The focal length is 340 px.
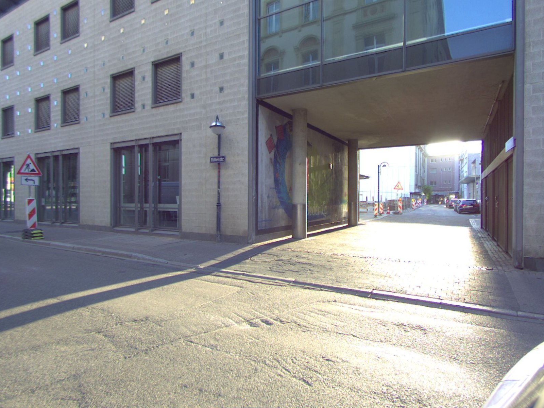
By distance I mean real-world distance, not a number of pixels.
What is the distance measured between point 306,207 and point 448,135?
976cm

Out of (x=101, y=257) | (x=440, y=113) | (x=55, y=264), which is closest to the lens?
(x=55, y=264)

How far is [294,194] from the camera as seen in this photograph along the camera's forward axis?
1140cm

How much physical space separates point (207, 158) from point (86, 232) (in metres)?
5.96

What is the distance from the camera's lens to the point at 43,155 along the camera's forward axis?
15499 millimetres

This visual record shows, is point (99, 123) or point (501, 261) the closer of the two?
point (501, 261)

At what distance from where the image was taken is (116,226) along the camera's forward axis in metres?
13.1

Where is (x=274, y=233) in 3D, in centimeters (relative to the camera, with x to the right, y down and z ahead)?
(9, 93, 1107)

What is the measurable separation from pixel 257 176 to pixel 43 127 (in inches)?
473

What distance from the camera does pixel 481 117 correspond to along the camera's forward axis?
516 inches

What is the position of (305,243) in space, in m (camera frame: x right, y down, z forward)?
(0.96, 1.10, 9.72)

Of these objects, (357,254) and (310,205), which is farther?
(310,205)

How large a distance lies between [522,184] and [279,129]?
6.73 m

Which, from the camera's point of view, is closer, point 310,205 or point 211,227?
point 211,227

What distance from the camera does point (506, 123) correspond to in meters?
9.79

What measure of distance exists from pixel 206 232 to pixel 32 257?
4.66 meters

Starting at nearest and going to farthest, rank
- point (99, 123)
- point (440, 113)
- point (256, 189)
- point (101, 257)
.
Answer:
point (101, 257)
point (256, 189)
point (440, 113)
point (99, 123)

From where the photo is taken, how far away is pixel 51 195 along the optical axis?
15.2 m

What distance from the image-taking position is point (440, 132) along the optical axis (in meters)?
16.3

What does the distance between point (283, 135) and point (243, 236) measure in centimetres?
374

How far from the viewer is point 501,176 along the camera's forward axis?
1049cm

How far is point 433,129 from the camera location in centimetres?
1552

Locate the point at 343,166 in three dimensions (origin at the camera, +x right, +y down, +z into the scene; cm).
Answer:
(363, -184, 1753)
